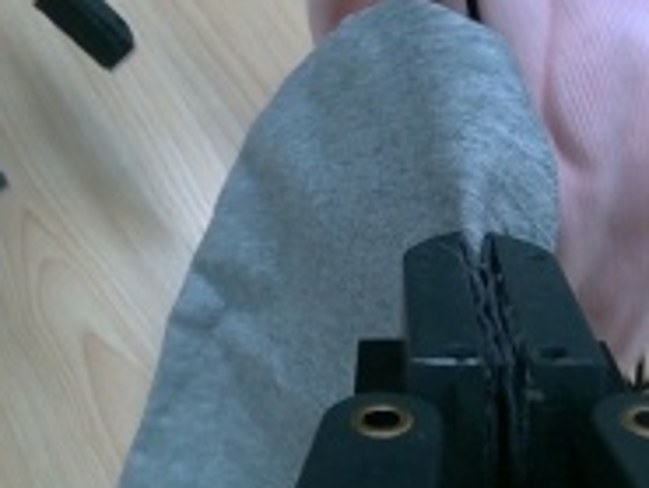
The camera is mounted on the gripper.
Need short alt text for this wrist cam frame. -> Black gripper over grey and pink fabric
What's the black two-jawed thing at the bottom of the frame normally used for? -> gripping and holding objects
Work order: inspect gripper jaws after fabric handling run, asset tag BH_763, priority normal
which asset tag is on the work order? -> BH_763
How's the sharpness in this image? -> soft, a bit blurry
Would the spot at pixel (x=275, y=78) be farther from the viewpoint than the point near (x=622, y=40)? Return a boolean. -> true
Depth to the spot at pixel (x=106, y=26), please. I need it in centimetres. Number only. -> 32.0
